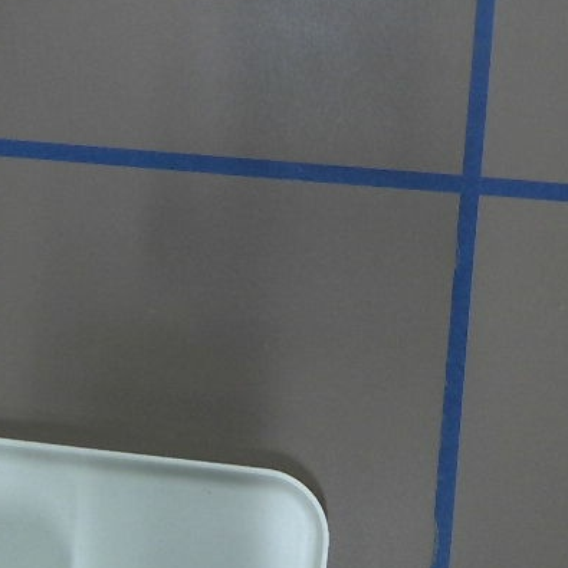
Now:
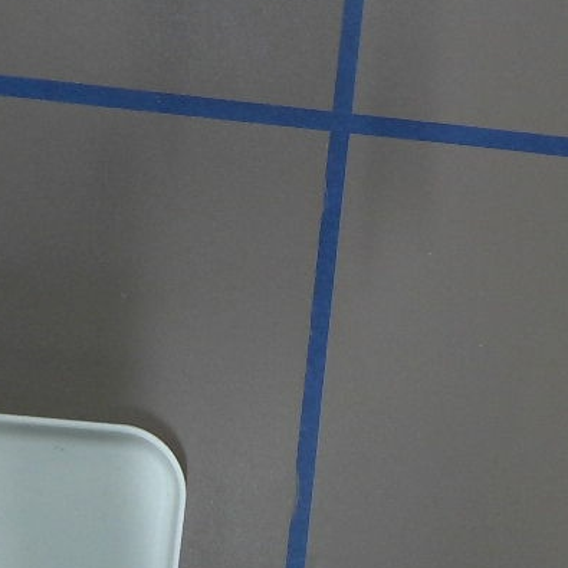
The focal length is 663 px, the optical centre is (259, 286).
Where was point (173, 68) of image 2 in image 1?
[313, 140]
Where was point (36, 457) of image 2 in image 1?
[186, 499]
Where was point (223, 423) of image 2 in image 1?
[361, 470]
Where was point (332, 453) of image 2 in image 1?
[470, 503]
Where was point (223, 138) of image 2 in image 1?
[360, 201]
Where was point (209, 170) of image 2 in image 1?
[346, 230]
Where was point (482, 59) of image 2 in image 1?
out of view
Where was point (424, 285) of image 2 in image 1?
[557, 338]
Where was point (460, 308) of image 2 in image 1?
out of view
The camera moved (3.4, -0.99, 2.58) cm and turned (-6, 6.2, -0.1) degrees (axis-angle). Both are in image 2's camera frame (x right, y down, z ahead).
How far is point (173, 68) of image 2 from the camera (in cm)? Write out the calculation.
In image 1: (313, 140)
Lens distortion: small
With the camera's turn undone = (313, 140) rotated by (6, -6.2, 0.1) degrees = (242, 66)
Shift in x = 242 - 173 = 69 px
Pixels from centre = 242 - 259 = -17 px
Depth = (focal length · move right - pixels from centre · move ahead) / shift = (663 · 3.4 - (-17) · 2.58) / 69 = (2254.2 - (-43.86)) / 69 = 2298.06 / 69 = 33.3 cm
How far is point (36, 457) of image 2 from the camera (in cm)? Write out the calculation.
In image 1: (186, 499)
Lens distortion: small
With the camera's turn undone = (186, 499) rotated by (6, -6.2, 0.1) degrees = (115, 427)
Shift in x = 115 - 36 = 79 px
Pixels from centre = 115 - 259 = -144 px
Depth = (focal length · move right - pixels from centre · move ahead) / shift = (663 · 3.4 - (-144) · 2.58) / 79 = (2254.2 - (-371.52)) / 79 = 2625.72 / 79 = 33.2 cm
